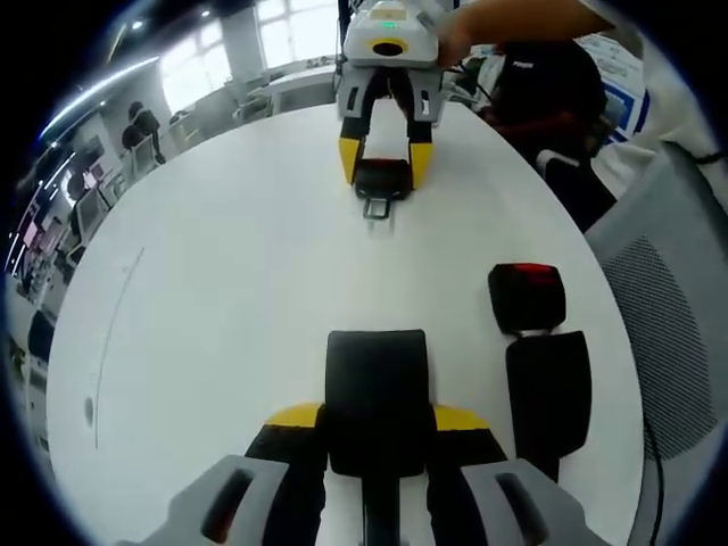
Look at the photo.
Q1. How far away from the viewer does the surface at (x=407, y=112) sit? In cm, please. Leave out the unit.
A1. 19.0

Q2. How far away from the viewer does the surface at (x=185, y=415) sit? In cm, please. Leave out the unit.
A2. 11.7

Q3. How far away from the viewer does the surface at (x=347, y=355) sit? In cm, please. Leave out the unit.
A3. 11.0

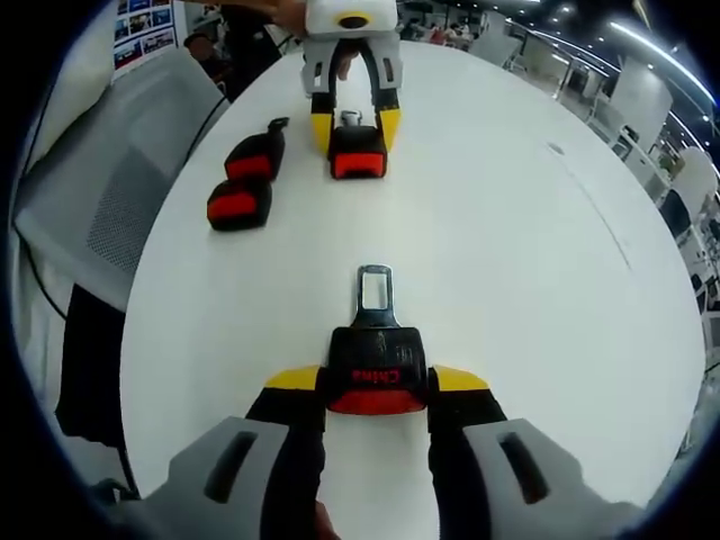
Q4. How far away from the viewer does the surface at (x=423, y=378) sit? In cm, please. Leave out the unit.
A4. 10.7

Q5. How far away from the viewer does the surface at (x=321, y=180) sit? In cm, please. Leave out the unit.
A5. 21.6

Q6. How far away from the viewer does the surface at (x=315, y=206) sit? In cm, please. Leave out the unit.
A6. 19.7

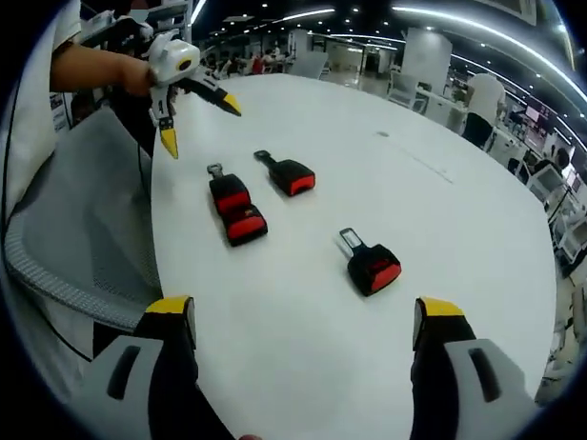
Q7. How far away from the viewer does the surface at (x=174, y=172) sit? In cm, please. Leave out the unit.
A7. 36.6

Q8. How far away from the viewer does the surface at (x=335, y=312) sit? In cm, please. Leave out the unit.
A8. 19.5

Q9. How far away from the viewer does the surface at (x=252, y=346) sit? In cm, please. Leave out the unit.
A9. 16.4

